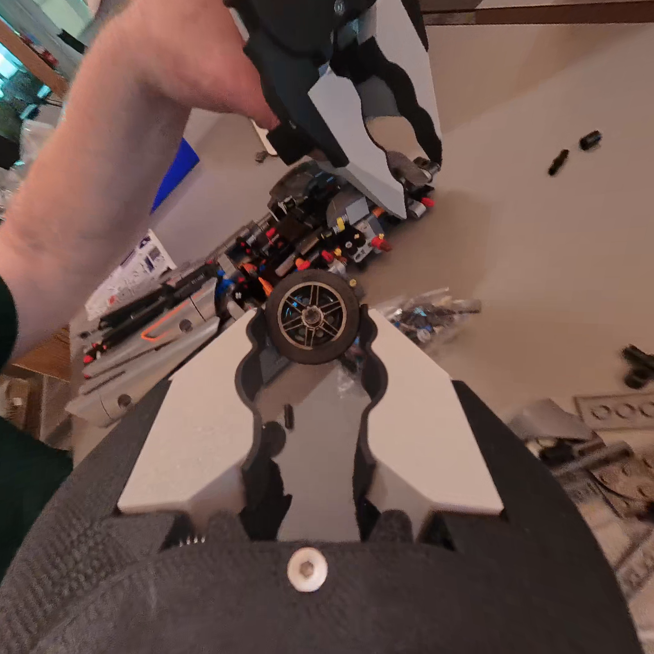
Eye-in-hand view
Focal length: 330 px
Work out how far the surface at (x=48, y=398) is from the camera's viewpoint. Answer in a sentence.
From where the picture was taken, the surface at (x=48, y=398) is about 2118 mm away.
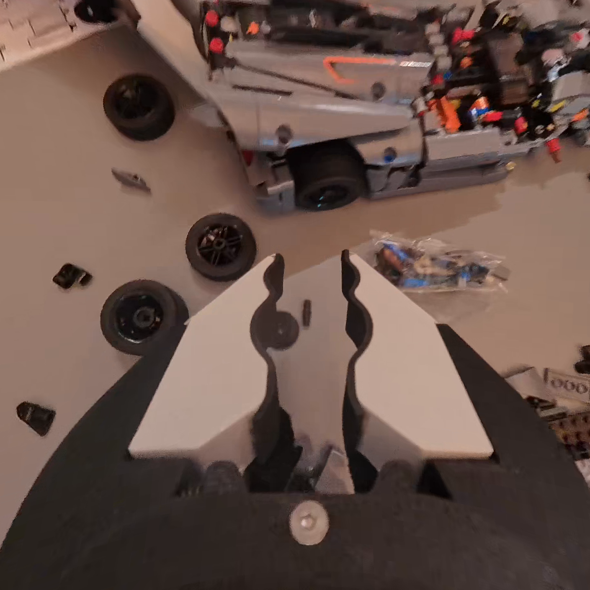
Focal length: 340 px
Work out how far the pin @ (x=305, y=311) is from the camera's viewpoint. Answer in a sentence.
From where the picture was taken, the pin @ (x=305, y=311) is about 215 mm away.
